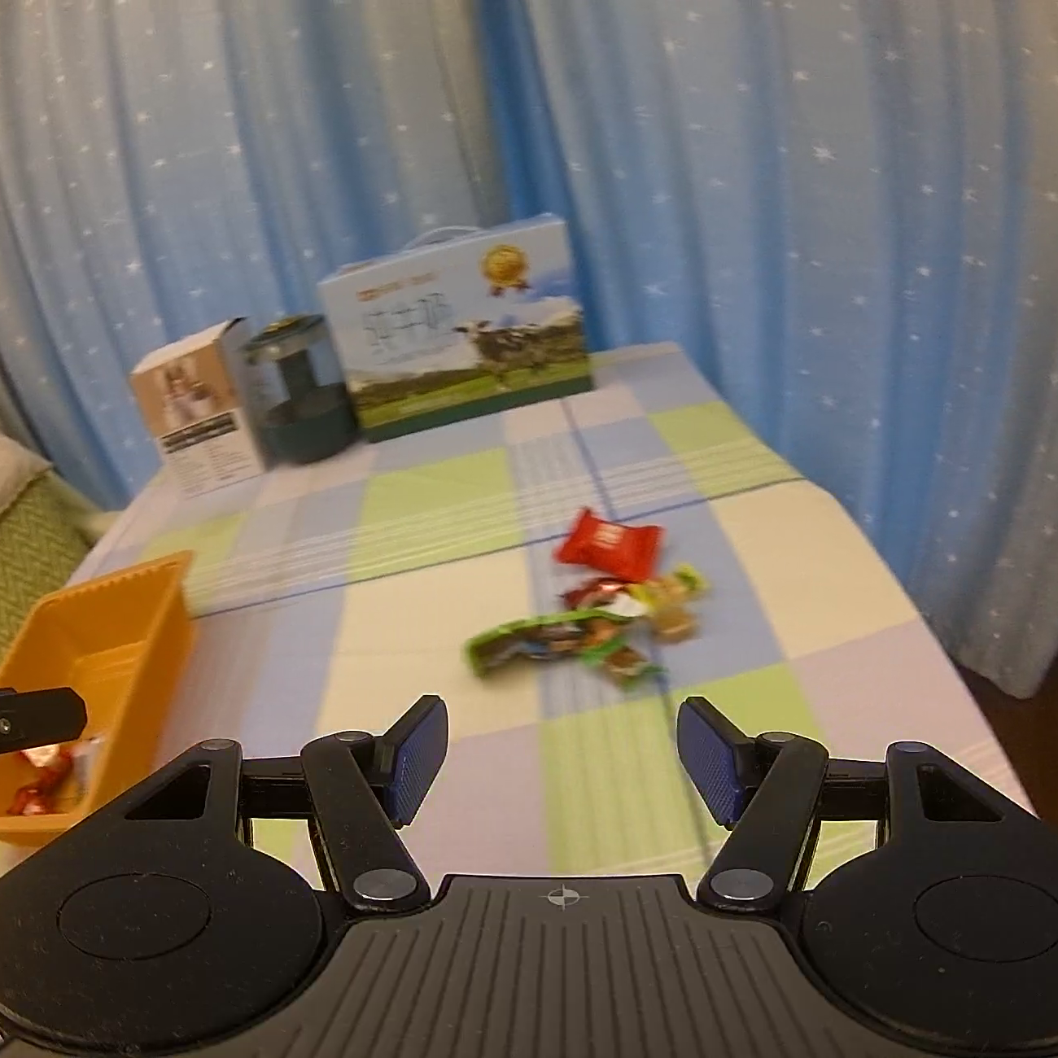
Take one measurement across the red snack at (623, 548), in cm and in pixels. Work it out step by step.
Physical size ≈ 6.2 cm
Edges: (570, 534), (655, 557)
Size in the image = sqrt((655 - 570)^2 + (557 - 534)^2) = 88 px
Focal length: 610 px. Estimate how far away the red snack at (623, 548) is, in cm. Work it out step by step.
Distance from the camera = focal length * physical size / size in the image = 610 * 6.2 / 88 = 43.0 cm
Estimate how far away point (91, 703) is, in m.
0.411
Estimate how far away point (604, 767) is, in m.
0.313
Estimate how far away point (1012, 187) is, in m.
0.572
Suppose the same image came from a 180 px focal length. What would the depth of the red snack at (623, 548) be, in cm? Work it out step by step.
Distance from the camera = focal length * physical size / size in the image = 180 * 6.2 / 88 = 12.7 cm
